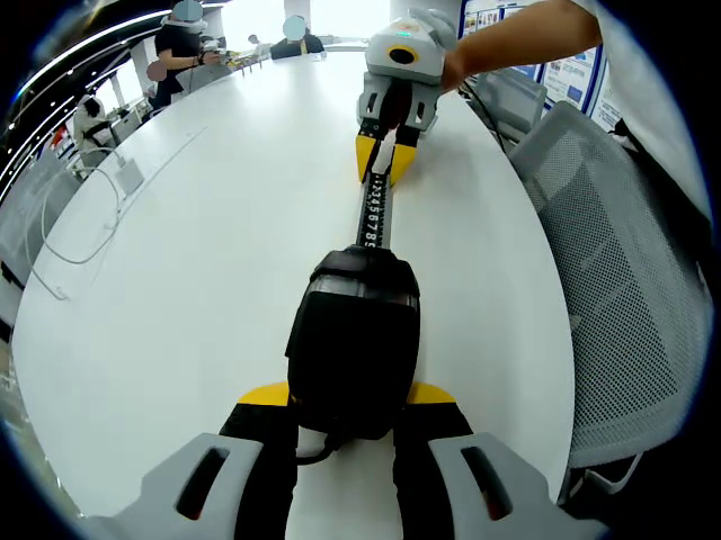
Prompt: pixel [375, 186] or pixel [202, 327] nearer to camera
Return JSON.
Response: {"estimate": "pixel [202, 327]"}

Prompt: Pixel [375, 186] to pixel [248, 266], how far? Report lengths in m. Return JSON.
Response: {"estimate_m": 0.143}

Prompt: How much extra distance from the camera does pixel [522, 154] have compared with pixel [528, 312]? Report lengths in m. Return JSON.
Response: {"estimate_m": 0.107}

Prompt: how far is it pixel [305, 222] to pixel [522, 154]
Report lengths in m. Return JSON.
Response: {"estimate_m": 0.351}

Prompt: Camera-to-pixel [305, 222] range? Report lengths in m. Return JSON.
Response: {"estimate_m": 0.213}

